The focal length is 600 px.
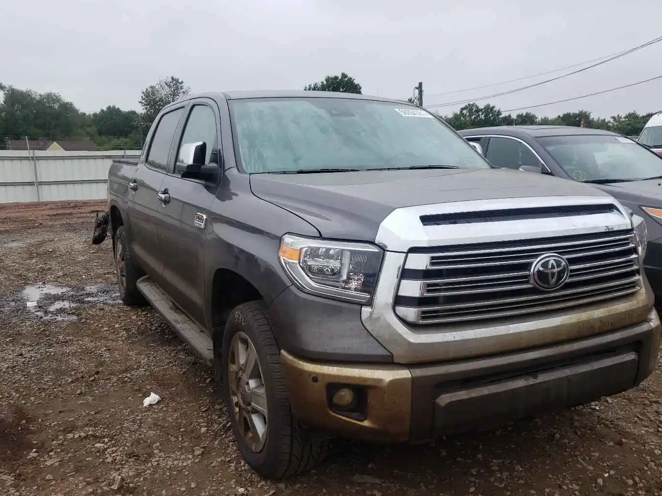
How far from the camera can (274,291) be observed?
243cm

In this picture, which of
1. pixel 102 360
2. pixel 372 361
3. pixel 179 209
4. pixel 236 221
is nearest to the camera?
pixel 372 361

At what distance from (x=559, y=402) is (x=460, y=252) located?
778mm

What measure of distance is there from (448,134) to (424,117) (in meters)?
0.23

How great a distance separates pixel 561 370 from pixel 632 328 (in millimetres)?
485

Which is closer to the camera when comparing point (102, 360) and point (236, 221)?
point (236, 221)

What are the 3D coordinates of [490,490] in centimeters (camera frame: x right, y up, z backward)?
(73, -110, -268)

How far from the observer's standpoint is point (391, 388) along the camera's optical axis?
7.05 feet

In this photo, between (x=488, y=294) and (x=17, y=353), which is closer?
(x=488, y=294)

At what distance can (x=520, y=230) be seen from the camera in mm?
2319

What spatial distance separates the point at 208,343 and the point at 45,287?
4281 mm

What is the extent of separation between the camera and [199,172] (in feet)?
10.8

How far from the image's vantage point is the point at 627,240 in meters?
2.64

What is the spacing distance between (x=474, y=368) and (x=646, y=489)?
3.82 feet

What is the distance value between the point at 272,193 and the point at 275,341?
730 mm

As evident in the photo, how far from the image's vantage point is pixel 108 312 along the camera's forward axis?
19.1ft

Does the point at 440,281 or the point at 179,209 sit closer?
the point at 440,281

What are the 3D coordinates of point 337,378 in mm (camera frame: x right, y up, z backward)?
(24, -485, -2208)

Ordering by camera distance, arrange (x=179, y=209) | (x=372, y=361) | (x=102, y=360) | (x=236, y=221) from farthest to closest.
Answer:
(x=102, y=360), (x=179, y=209), (x=236, y=221), (x=372, y=361)

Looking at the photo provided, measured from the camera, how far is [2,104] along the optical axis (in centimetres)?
5315

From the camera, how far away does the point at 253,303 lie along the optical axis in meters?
2.71

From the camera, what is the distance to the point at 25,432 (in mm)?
3390

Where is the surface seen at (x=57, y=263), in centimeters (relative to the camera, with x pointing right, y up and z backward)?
(-380, -21, -837)
